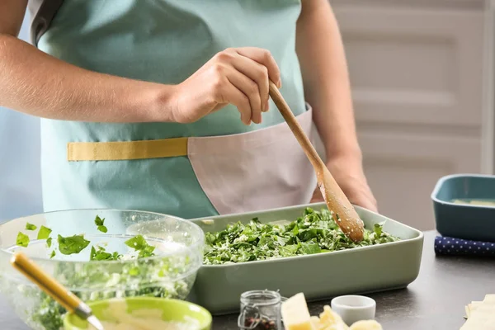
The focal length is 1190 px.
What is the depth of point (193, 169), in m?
1.92
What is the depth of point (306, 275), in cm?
159.9
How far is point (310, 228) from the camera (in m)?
1.73
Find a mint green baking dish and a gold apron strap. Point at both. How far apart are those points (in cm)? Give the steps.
Mint green baking dish: at (309, 267), depth ≈ 159.9 cm
Gold apron strap: at (126, 149), depth ≈ 190.8 cm
Gap in the image plane ≈ 32.0 cm
Depth gap = 190.8 - 159.9 = 30.9 cm
Straight-line distance = √(gap in the image plane² + depth gap²) = √(32.0² + 30.9²) = 44.5 cm
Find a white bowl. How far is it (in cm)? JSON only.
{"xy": [354, 308], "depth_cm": 153.9}
